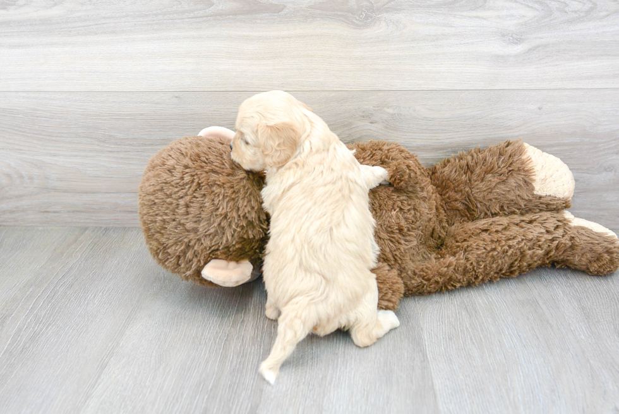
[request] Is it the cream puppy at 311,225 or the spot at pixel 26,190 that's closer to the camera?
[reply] The cream puppy at 311,225
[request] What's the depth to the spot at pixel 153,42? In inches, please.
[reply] 27.6 inches
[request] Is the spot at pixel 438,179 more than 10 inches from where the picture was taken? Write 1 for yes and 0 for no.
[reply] 1
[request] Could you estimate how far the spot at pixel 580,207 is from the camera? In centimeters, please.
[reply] 77.5 centimeters
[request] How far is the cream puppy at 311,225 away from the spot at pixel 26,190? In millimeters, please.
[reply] 467 millimeters
